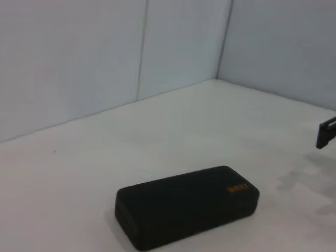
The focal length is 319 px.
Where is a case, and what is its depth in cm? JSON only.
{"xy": [186, 206], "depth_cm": 33.9}
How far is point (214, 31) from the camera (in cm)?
89.2
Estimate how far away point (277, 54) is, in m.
0.882
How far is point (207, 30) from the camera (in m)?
0.854
